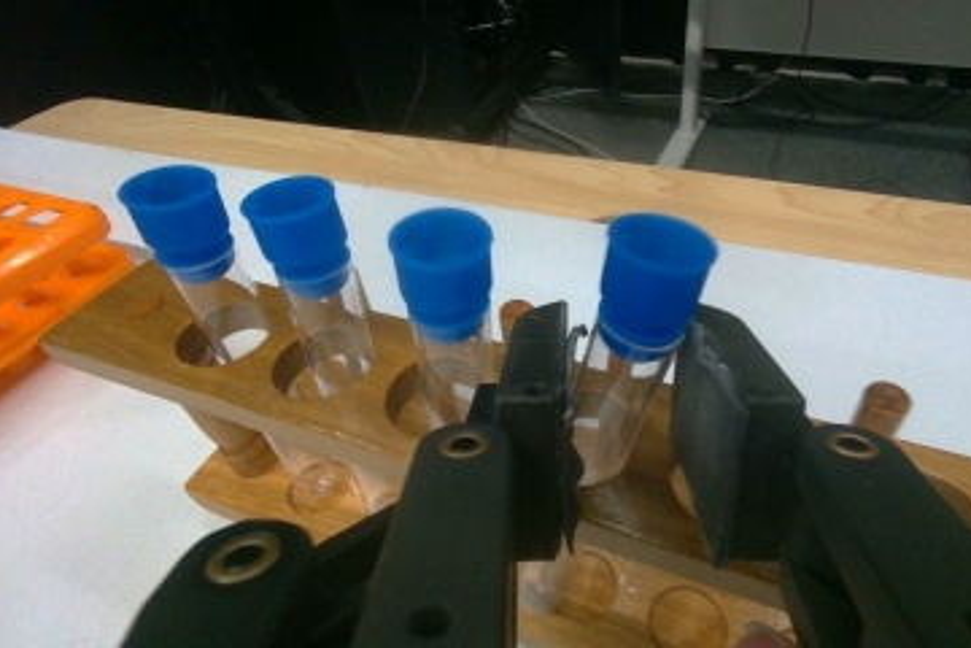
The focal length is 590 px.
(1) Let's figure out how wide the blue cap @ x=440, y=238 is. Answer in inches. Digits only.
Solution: 0.5
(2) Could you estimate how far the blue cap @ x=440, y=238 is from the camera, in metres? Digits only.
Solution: 0.079
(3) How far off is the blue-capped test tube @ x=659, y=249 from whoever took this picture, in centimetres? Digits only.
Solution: 7.6
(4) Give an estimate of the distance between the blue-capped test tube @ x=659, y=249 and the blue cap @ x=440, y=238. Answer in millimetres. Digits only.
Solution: 29
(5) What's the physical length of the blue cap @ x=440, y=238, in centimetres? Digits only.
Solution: 1.8
